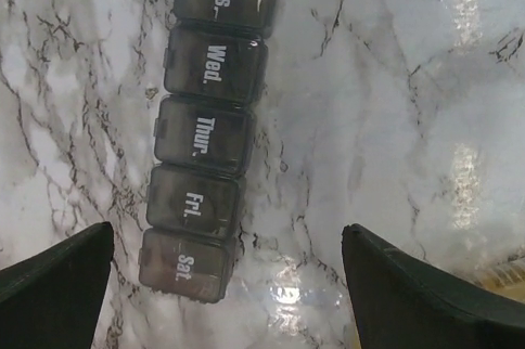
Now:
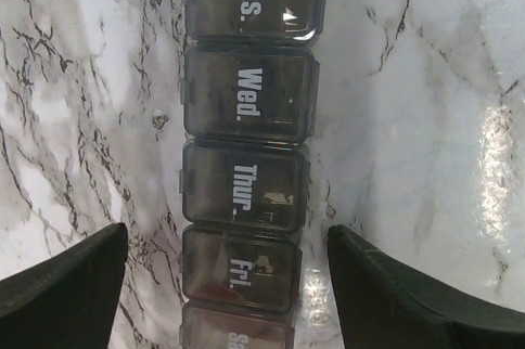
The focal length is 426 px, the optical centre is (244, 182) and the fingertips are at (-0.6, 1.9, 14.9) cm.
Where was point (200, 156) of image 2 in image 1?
[172, 109]
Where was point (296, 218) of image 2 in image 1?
[241, 162]
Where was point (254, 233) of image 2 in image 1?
[207, 172]
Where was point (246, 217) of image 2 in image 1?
[202, 159]
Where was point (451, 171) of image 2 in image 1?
[375, 133]
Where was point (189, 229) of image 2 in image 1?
[157, 166]
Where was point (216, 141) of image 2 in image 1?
[186, 98]
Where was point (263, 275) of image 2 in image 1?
[211, 207]
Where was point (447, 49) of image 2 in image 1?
[369, 40]
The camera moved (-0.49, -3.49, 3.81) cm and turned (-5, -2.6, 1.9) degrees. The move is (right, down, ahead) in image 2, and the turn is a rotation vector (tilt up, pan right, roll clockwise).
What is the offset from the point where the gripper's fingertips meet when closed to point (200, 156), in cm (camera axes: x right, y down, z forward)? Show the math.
In image 1: (172, 109)
Lens distortion: small
Corrected for the turn = (172, 109) rotated by (5, 2.6, -1.9) degrees = (188, 73)
Parallax in y = 73 − 156 = -83 px
Pixels from centre = 73 − 182 = -109 px
Depth = (focal length × move down − pixels from centre × move ahead) / parallax = (426 × (-3.49) − (-109) × 3.81) / (-83) = (-1486.74 − (-415.29)) / (-83) = -1071.45 / (-83) = 12.9 cm
Right of the camera = (x − centre x) × depth / focal length = (200 − 244) × 12.9 / 426 = -1.3 cm
Down from the camera = (y − centre y) × depth / focal length = (156 − 182) × 12.9 / 426 = -0.8 cm
From the fingertips = (right, down, depth) − fingertips = (-1.3, -0.8, 12.9) − (-0.6, 1.9, 14.9) = (-0.7, -2.7, -2.0) cm
Would the fingertips close on that exact spot? no
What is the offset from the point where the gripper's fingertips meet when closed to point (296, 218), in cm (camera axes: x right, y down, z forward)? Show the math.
In image 1: (241, 162)
Lens distortion: small
Corrected for the turn = (241, 162) rotated by (5, 2.6, -1.9) degrees = (259, 124)
Parallax in y = 124 − 218 = -94 px
Pixels from centre = 124 − 182 = -58 px
Depth = (focal length × move down − pixels from centre × move ahead) / parallax = (426 × (-3.49) − (-58) × 3.81) / (-94) = (-1486.74 − (-220.98)) / (-94) = -1265.76 / (-94) = 13.5 cm
Right of the camera = (x − centre x) × depth / focal length = (296 − 244) × 13.5 / 426 = 1.6 cm
Down from the camera = (y − centre y) × depth / focal length = (218 − 182) × 13.5 / 426 = 1.1 cm
From the fingertips = (right, down, depth) − fingertips = (1.6, 1.1, 13.5) − (-0.6, 1.9, 14.9) = (2.2, -0.8, -1.4) cm
Would the fingertips close on that exact spot? maybe
